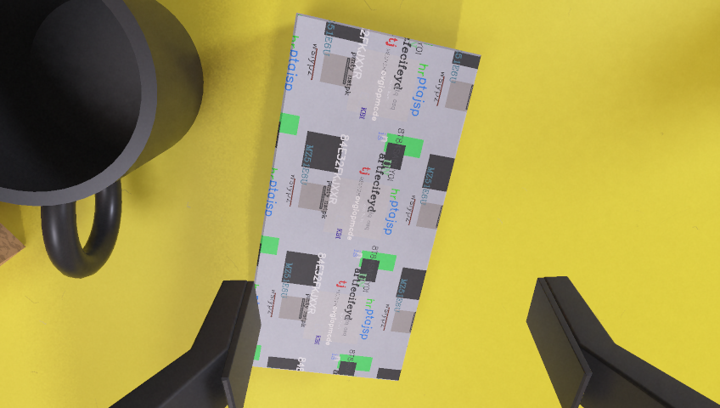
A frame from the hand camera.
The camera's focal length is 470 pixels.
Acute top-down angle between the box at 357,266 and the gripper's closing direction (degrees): 78
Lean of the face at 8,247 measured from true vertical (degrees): 0
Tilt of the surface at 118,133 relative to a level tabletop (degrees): 0
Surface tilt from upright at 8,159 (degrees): 0
